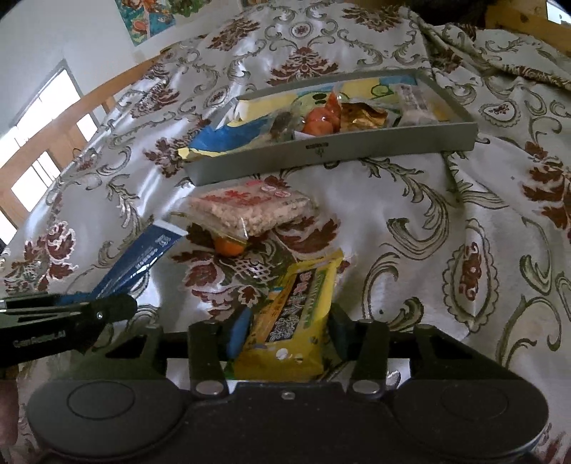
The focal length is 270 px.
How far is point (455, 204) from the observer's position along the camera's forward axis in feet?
0.699

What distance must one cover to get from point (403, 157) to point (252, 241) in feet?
0.610

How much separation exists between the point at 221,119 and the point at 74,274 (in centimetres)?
33.7

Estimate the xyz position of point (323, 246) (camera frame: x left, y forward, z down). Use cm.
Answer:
(-3.0, 22.9, 0.0)

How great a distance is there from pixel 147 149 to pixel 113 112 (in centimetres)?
30.5

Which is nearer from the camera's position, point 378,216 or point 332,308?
point 332,308

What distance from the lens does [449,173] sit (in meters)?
0.237

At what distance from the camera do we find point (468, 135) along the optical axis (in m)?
0.228

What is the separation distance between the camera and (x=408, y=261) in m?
0.197

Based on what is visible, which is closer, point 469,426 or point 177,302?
point 469,426

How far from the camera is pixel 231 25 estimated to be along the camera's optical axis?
1.935 feet

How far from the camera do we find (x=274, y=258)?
23.4 centimetres

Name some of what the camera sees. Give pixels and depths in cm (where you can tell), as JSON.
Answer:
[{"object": "grey tray", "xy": [357, 146], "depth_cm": 26.8}, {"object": "blue packet", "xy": [143, 257], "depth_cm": 19.3}, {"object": "gold wrapper", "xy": [360, 114], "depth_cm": 29.1}, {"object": "orange sweet", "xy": [228, 246]}, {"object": "white packet", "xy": [414, 100], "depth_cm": 27.6}]

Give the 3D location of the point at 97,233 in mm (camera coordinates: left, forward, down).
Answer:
(249, 282, -16)

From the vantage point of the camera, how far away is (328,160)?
0.938 feet

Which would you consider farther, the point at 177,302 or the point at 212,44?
the point at 212,44

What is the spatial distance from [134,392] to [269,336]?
0.245ft

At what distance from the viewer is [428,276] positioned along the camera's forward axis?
0.182 m
